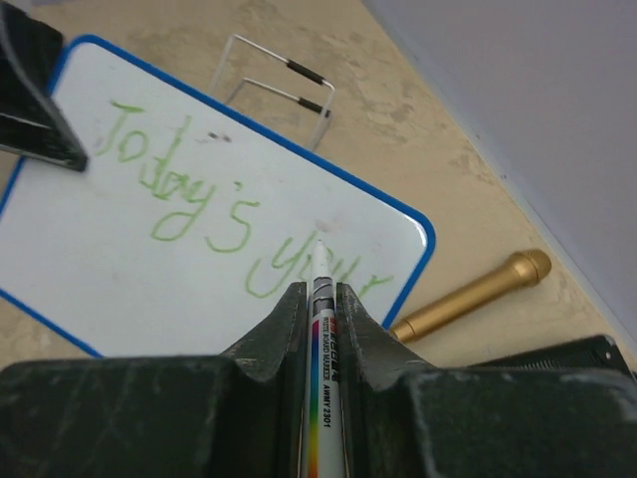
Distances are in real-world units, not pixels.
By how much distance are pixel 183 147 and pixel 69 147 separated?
8.3cm

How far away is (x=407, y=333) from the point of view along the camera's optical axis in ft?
1.471

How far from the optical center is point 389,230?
0.251 m

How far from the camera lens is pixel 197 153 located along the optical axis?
268 millimetres

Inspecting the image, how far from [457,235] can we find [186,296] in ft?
1.285

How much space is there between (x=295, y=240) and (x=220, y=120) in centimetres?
9.6

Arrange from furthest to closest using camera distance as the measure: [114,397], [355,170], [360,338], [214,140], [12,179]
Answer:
1. [355,170]
2. [12,179]
3. [214,140]
4. [360,338]
5. [114,397]

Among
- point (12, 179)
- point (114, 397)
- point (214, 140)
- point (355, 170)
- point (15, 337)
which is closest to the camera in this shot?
point (114, 397)

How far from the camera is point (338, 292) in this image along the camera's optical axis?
0.439 feet

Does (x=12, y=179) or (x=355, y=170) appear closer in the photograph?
(x=12, y=179)

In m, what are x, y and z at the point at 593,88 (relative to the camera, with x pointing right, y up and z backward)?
(0.315, 0.185, -0.455)

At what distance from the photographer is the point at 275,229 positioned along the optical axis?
0.263 metres

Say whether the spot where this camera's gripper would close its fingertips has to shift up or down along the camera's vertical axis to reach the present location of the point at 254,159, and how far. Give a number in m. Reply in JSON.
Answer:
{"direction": "up", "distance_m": 0.075}

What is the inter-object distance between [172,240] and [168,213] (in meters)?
0.019

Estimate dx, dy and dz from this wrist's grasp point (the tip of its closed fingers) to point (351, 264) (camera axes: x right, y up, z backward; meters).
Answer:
(0.018, 0.006, -0.106)

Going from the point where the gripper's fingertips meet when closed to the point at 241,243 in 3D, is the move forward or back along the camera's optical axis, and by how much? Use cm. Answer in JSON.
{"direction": "forward", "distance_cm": 11.8}

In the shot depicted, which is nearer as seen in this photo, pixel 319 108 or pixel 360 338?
pixel 360 338

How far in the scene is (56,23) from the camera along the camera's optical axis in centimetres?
60.1

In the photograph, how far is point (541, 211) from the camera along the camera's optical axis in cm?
57.6

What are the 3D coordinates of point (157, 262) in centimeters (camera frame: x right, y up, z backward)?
(-12.0, -1.2, -27.7)

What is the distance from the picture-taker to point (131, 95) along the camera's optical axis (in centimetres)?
27.3

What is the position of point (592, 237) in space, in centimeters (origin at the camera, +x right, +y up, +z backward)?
(36.2, 1.1, -52.6)

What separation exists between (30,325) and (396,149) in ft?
1.691

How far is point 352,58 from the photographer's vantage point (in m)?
0.662

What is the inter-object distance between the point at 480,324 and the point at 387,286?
295 millimetres

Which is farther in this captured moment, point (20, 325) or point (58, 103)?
point (20, 325)

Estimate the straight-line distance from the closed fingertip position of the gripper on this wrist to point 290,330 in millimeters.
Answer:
54
